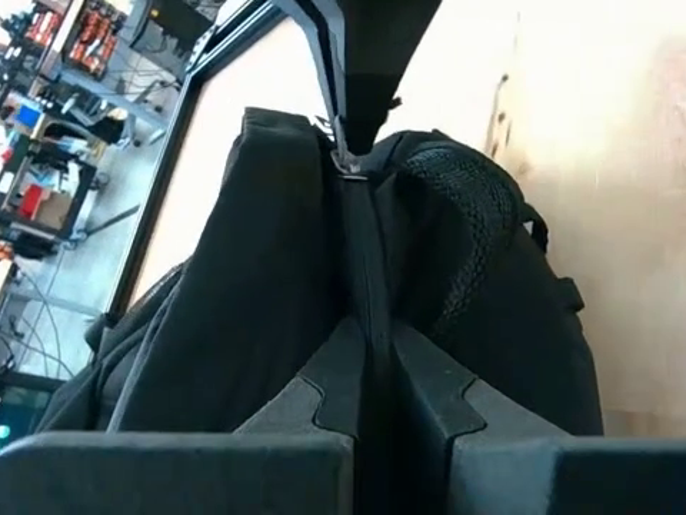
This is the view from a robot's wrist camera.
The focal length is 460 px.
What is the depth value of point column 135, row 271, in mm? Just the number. 552
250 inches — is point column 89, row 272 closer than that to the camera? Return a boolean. True
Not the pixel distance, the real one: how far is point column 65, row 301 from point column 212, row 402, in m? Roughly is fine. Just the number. 3.89
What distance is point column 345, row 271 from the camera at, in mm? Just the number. 107
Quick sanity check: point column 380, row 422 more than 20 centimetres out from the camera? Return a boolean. False
